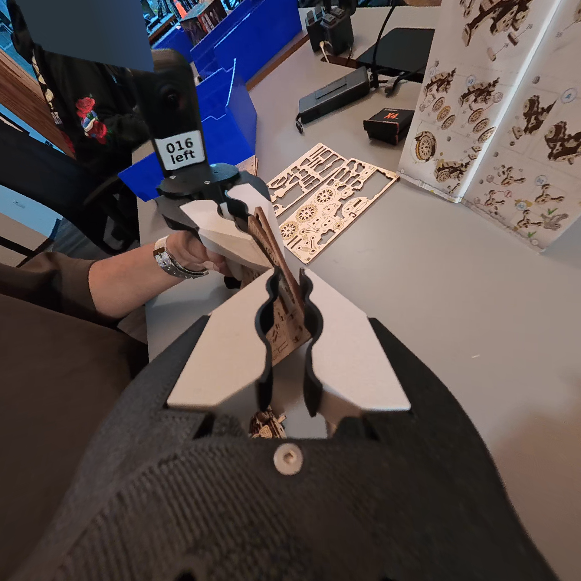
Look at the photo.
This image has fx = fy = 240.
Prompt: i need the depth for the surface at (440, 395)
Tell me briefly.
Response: Looks like 67 millimeters.

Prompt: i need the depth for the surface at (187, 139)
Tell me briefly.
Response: Looks like 216 millimeters.

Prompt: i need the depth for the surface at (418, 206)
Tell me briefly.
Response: Looks like 281 millimeters.

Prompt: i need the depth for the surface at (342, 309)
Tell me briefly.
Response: Looks like 98 millimeters.

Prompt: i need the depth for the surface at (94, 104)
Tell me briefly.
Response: Looks like 860 millimeters.

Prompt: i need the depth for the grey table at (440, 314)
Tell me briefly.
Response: Looks like 220 millimeters.

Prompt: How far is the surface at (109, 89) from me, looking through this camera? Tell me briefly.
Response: Roughly 882 millimeters from the viewpoint.

